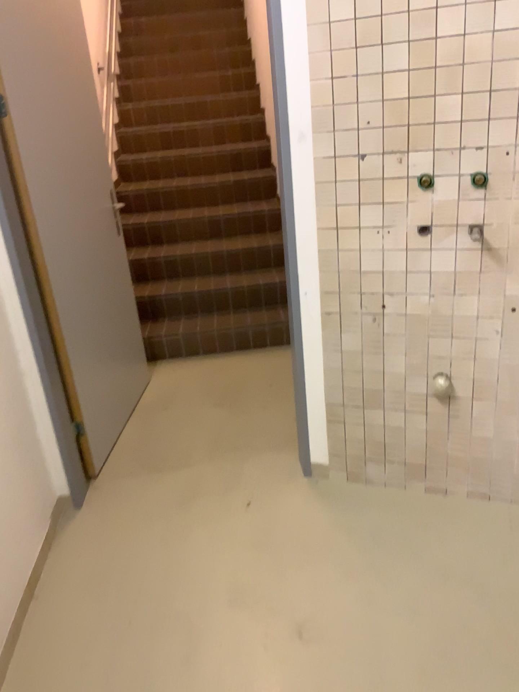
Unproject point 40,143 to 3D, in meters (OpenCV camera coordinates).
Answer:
(-0.81, -0.72, 2.15)

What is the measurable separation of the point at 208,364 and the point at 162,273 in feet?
2.76

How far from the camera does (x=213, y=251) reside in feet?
13.2

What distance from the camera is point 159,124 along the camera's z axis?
15.3ft

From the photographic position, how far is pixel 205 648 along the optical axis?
166 cm

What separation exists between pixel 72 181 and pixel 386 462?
1708 millimetres

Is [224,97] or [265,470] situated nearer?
[265,470]

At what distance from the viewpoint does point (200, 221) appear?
411cm

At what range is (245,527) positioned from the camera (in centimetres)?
213

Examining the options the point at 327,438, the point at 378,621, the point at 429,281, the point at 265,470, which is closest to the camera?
the point at 378,621

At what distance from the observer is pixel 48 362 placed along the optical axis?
2104 millimetres

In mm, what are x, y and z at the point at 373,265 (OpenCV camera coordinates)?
(377, -242, 1903)

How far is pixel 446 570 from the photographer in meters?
1.86

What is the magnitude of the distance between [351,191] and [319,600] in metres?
1.28

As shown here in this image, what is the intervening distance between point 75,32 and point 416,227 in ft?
5.91

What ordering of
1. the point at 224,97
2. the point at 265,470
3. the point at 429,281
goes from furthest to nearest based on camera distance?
the point at 224,97 > the point at 265,470 > the point at 429,281

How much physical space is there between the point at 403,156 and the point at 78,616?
174 centimetres

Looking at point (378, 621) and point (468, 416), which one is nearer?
point (378, 621)

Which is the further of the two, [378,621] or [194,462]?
[194,462]

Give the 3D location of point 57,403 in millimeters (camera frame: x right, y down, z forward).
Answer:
(-743, 237, 2135)

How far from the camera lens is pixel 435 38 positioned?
1.59 m

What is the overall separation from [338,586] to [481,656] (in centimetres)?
45

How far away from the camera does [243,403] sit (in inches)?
119
